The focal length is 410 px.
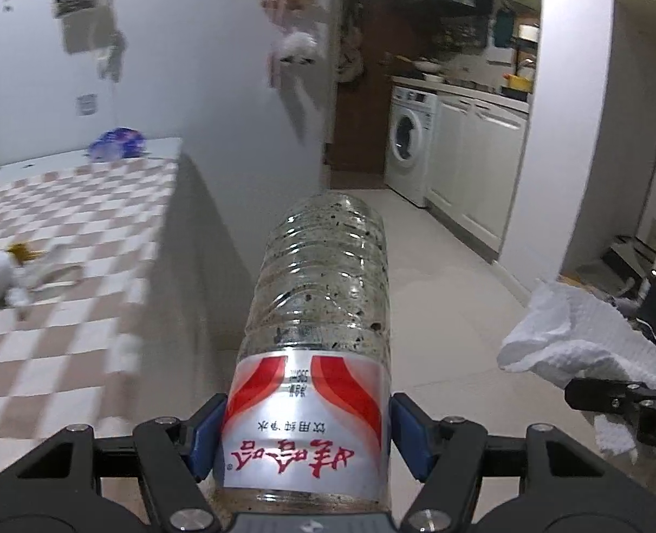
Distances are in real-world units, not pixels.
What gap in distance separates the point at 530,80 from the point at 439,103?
778 millimetres

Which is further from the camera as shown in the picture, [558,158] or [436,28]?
[436,28]

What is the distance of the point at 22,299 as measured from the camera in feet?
1.00

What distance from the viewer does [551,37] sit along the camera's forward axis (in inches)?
54.59

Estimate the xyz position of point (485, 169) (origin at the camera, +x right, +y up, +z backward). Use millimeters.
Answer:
(857, 543, -2048)

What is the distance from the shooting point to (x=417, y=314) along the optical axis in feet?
5.46

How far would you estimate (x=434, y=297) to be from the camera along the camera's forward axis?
179.1 cm

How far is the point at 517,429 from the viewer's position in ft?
3.69

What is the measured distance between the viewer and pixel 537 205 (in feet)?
5.48

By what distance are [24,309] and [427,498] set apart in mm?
384

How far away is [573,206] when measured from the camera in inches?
56.98

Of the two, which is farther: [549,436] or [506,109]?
[506,109]

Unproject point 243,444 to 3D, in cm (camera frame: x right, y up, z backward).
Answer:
(-2.4, -5.1, -10.7)

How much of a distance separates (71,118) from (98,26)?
0.27 meters

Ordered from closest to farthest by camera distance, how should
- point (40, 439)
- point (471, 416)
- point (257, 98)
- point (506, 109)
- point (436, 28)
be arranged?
point (40, 439)
point (257, 98)
point (471, 416)
point (506, 109)
point (436, 28)

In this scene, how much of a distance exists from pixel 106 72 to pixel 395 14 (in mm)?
2769

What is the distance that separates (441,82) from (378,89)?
0.70 m

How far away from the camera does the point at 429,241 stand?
7.661ft

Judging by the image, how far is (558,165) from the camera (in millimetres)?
1505

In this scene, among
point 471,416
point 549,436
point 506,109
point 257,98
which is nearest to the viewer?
point 549,436

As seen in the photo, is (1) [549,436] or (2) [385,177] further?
(2) [385,177]

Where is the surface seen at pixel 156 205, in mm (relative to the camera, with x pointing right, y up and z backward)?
(-231, 88, -512)

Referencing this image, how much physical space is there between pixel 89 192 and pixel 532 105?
1.80 m
